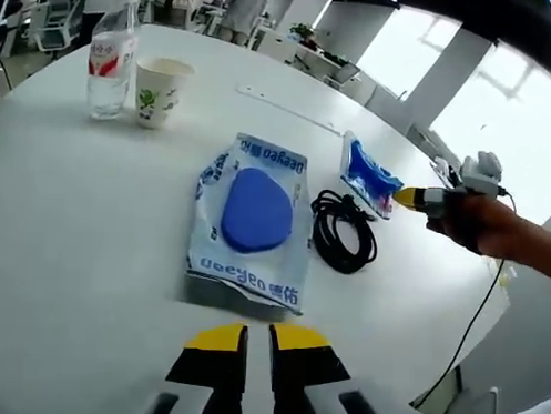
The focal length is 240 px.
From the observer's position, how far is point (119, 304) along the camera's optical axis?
0.129 meters

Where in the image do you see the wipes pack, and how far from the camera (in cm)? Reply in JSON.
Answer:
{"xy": [252, 224], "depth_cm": 22.3}

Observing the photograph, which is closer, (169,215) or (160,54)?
(169,215)

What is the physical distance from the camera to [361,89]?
10.252ft

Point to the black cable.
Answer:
(344, 230)

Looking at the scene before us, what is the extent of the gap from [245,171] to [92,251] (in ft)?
0.597

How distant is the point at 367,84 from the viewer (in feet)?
10.118

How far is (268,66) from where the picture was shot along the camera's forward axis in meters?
0.746

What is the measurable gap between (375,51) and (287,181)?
4.495 m

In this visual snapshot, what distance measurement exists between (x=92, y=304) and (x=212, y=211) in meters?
0.136

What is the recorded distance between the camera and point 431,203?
283 mm

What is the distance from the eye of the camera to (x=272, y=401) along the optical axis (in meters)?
0.134

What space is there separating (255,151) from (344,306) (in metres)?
0.213

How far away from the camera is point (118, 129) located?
231 millimetres

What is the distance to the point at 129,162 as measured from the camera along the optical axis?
21.0 cm

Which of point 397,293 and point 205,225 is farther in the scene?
point 397,293

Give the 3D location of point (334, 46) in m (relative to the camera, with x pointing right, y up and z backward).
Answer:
(1.383, 3.641, -4.266)

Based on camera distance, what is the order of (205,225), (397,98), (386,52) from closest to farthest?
(205,225) < (397,98) < (386,52)

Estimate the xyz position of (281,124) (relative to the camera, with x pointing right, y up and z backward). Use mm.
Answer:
(12, 155, -425)
